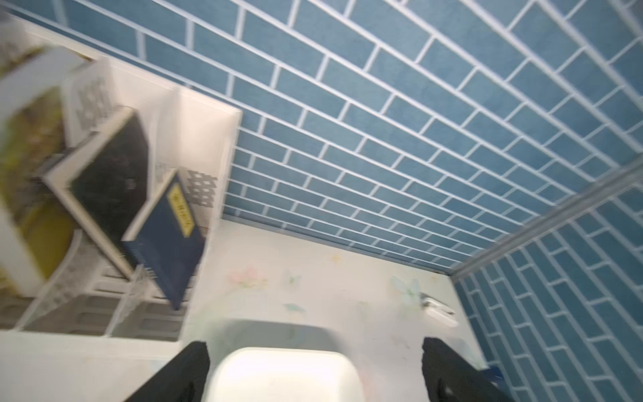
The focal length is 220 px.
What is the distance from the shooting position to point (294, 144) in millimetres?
442

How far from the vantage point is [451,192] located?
557 mm

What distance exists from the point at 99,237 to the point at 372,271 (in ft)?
1.94

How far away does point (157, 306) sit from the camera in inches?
14.95

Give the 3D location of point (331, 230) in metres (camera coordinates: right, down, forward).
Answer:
(0.048, 0.042, 0.635)

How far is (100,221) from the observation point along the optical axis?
285mm

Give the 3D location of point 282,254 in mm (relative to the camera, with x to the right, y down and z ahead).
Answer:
(-79, 91, 554)

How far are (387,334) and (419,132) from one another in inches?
17.34

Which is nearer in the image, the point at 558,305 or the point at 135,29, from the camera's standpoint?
the point at 135,29

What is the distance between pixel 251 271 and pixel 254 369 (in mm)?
174

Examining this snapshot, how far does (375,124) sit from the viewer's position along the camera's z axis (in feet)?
1.37

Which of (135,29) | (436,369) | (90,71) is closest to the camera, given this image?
(436,369)

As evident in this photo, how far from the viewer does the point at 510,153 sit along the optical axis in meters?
0.48

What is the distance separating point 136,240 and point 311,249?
399mm

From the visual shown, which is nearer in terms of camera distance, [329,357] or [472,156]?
[329,357]

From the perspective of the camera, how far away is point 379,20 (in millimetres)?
312

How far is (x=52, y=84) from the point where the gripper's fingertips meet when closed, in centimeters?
33.7

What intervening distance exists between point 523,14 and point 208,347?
0.67 m

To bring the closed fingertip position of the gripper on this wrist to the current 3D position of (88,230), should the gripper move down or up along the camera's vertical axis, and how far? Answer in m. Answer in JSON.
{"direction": "up", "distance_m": 0.034}

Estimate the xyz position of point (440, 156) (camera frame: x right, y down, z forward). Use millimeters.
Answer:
(269, -117, 478)

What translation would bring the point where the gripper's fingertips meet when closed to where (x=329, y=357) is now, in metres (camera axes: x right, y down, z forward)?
(0.027, 0.189, 0.311)

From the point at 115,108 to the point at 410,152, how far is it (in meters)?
0.50

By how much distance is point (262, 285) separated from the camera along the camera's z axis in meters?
0.49

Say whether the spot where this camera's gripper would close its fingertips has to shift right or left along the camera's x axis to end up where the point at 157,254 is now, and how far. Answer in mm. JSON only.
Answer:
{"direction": "left", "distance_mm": 218}

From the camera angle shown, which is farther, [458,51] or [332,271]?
[332,271]

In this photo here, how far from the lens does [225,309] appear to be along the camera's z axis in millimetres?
426

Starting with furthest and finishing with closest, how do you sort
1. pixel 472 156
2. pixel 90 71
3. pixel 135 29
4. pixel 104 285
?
pixel 472 156, pixel 104 285, pixel 135 29, pixel 90 71
